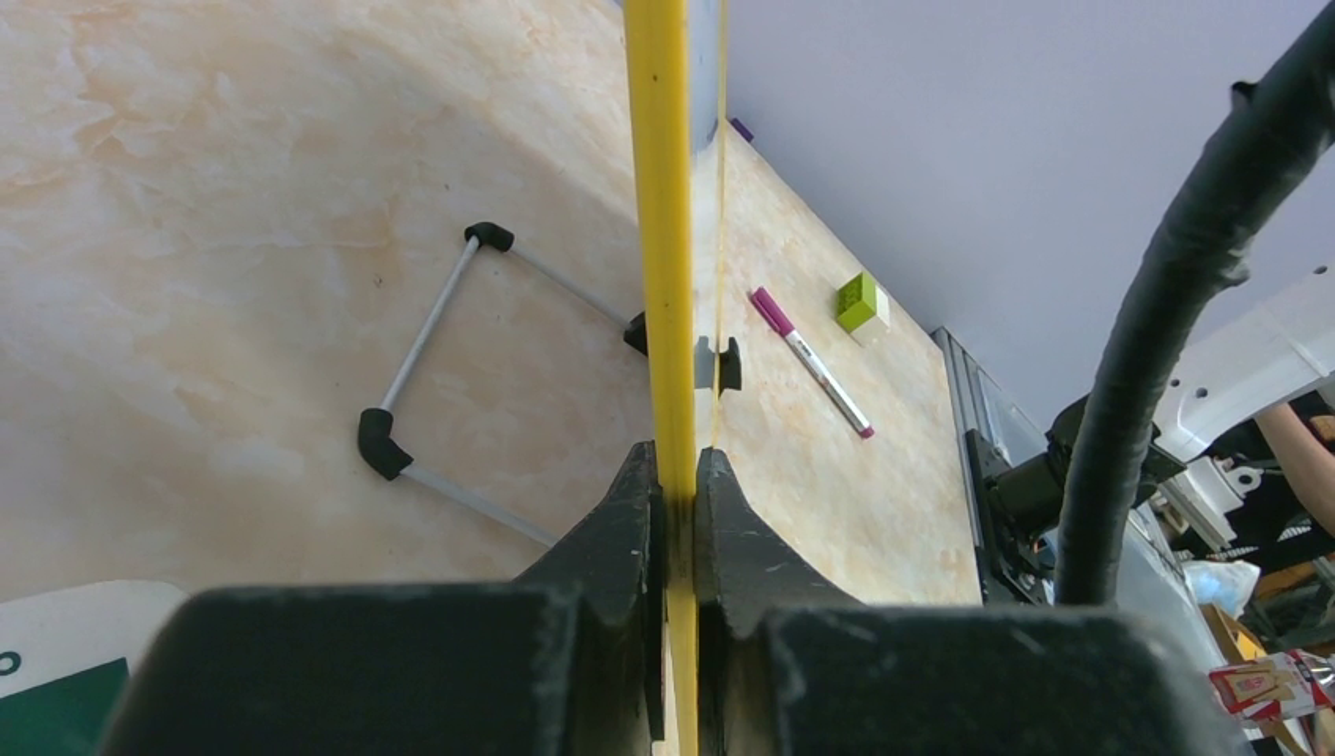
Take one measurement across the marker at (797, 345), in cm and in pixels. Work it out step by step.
Real size ≈ 14.2 cm
Opposite edges: (755, 292), (869, 437)
Size in pixels = √((869 − 755)² + (437 − 292)²) = 184 px
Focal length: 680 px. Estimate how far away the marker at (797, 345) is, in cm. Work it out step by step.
Depth = focal length × real size / size in pixels = 680 × 14.2 / 184 = 52.5 cm
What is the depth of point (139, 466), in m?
0.18
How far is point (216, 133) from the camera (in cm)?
26.4
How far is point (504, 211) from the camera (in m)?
0.37
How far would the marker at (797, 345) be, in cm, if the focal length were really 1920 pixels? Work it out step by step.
Depth = focal length × real size / size in pixels = 1920 × 14.2 / 184 = 148.2 cm
